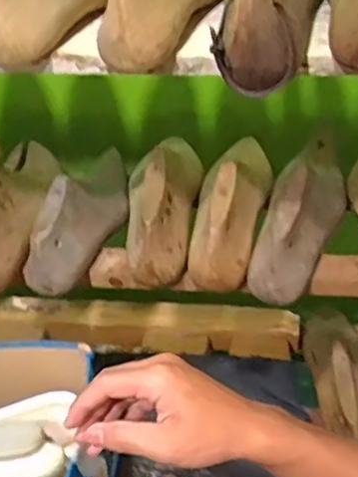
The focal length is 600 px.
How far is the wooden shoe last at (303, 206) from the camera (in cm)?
59.6
